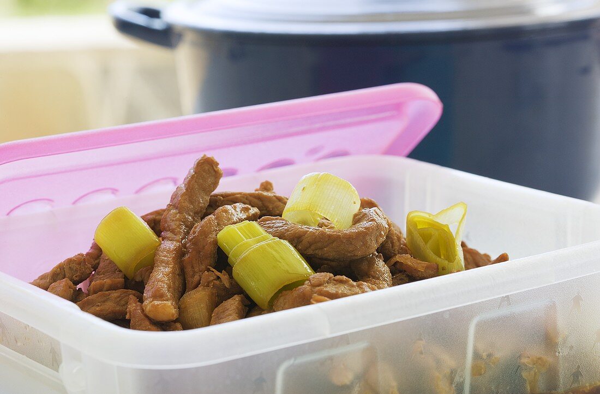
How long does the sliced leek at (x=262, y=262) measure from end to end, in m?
Approximately 0.030 m.
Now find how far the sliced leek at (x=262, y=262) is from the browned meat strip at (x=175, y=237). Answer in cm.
The distance is about 4.4 cm.
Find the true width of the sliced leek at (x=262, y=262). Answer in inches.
About 0.8 in, judging by the image.
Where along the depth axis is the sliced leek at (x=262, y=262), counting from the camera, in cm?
Depth: 37.0 cm.
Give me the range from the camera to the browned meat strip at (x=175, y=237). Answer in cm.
40.0 cm.
